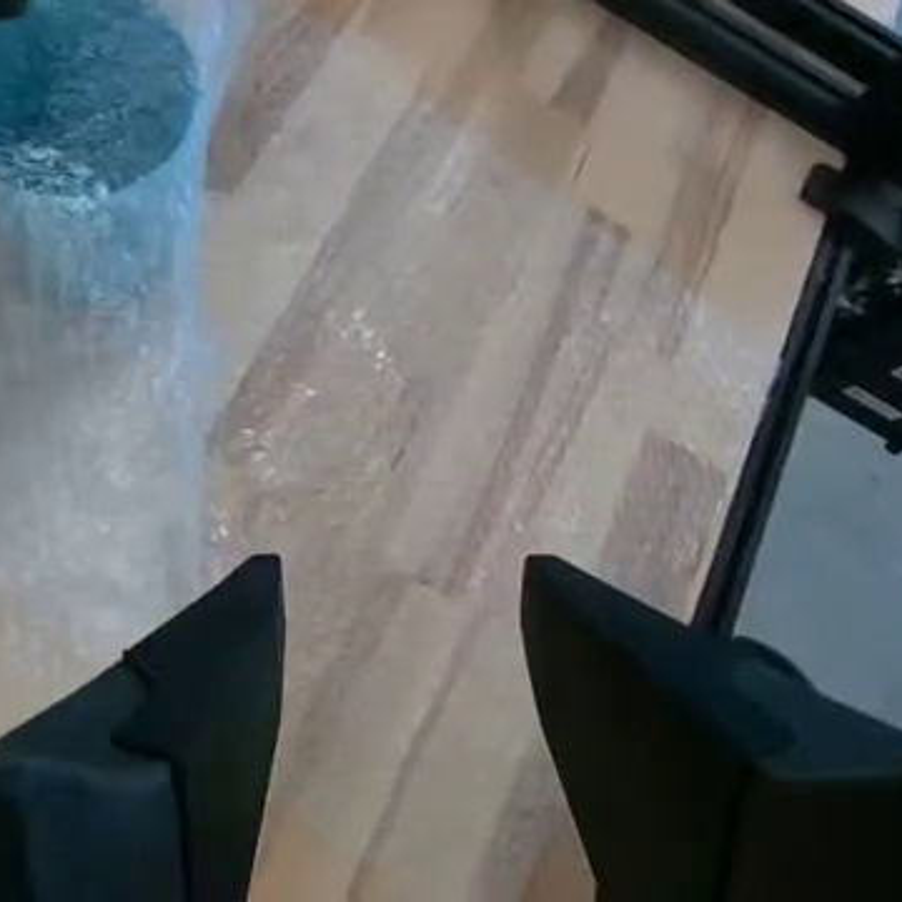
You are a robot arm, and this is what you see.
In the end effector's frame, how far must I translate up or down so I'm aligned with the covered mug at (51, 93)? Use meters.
You'd move 0.075 m up.
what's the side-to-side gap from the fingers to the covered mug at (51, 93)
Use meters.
It's 0.094 m left.
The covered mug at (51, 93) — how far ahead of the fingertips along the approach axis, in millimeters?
Something like 159 mm.
